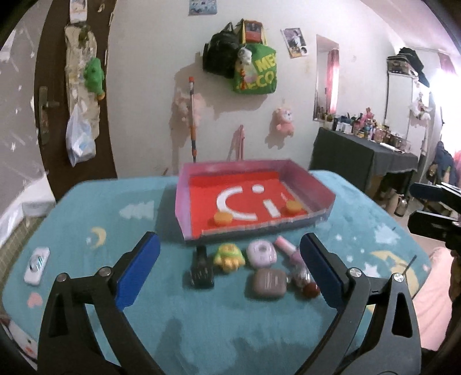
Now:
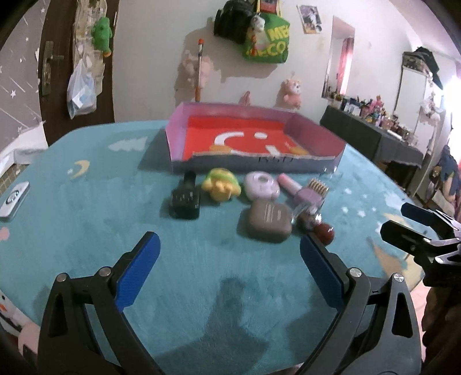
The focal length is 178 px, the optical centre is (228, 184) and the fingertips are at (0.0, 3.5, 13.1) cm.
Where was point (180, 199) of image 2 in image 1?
[198, 277]
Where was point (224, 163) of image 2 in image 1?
[228, 236]
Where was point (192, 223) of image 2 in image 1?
[209, 292]
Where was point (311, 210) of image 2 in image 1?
[302, 273]
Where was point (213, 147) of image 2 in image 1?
[217, 218]
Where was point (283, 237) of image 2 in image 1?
[280, 296]
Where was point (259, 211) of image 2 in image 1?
[260, 280]
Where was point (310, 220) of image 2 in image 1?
[301, 280]
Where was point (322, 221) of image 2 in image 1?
[311, 280]
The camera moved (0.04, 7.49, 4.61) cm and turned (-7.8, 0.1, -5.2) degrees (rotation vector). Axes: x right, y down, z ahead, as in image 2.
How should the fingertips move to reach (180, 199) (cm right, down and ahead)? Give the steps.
In image 1: (198, 277)
Lens distortion: too large to triangulate
Depth by eye: about 18.7 cm
Right of the camera: about -5.3 cm
Down from the camera: about 1.7 cm
Offset = (right, down, depth) - fingertips = (-5.3, 1.7, 18.7) - (0.0, 3.5, 13.1) = (-5.3, -1.8, 5.6) cm
Between the fingers? no
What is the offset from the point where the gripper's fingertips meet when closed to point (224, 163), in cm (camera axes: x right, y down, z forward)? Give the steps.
In image 1: (228, 236)
Lens distortion: small
With the camera's turn undone = (228, 236) rotated by (7.8, -0.1, 5.2) degrees = (224, 210)
Parallax in y = 210 - 163 = 47 px
Pixels from centre = 210 - 184 = 26 px
Depth = (focal length * move down - pixels from centre * move ahead) / parallax = (178 * 7.49 - 26 * 4.61) / 47 = (1333.22 - 119.86) / 47 = 1213.36 / 47 = 25.8 cm
Right of the camera: about -0.7 cm
Down from the camera: about -2.9 cm
Offset = (right, down, depth) - fingertips = (-0.7, -2.9, 25.8) - (0.0, 3.5, 13.1) = (-0.7, -6.4, 12.7) cm
Between the fingers? no
